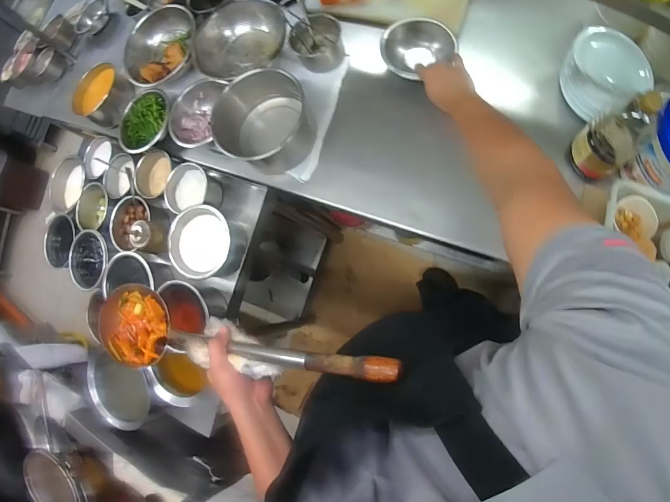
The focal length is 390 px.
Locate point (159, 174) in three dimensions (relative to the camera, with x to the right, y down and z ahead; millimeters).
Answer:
(-441, -182, 891)

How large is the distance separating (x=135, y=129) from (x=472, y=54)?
82.4cm

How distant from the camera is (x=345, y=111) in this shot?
82.6 centimetres

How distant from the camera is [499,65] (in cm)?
72.3

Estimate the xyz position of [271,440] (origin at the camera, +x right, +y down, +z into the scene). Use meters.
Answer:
(-0.087, 0.255, 0.475)

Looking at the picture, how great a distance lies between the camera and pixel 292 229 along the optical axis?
1.407 meters

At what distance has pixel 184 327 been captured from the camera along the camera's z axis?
2.650 ft

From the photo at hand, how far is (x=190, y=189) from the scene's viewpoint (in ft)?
2.736

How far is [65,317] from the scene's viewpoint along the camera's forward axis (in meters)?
1.819

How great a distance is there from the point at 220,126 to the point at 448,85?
0.458 metres

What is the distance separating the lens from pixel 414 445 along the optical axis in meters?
0.237

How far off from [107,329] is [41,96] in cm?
94.8

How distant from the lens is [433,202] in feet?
2.480

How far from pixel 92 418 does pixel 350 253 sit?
1.160 metres

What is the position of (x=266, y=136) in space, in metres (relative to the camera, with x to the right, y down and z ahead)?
(-0.148, -0.242, 0.801)

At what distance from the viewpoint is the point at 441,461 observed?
0.209 metres
